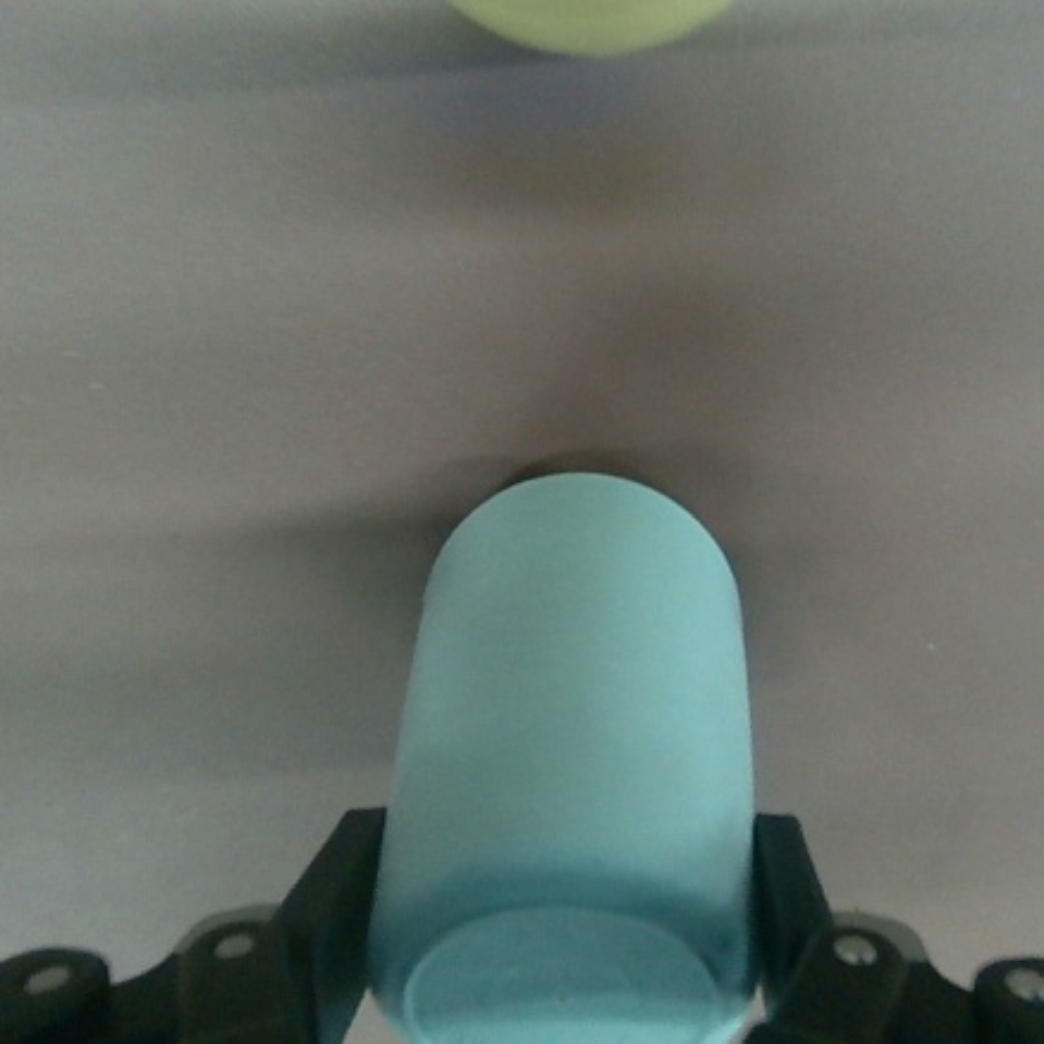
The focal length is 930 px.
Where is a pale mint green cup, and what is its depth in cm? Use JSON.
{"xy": [562, 930], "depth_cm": 12.0}
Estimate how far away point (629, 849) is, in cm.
12.1
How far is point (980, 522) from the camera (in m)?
0.207
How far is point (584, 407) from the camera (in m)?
0.191
